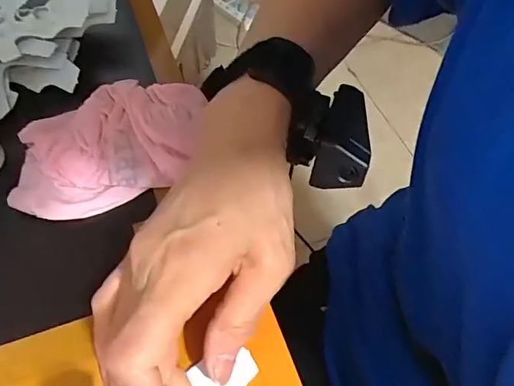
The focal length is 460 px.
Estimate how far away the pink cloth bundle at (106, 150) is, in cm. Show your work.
Endpoints: (11, 190), (199, 114)
Actual span ≈ 13.9 cm
Span in pixels = √((199 - 11)² + (190 - 114)²) = 203 px
Depth = focal length × actual span / span in pixels = 460 × 13.9 / 203 = 31.5 cm
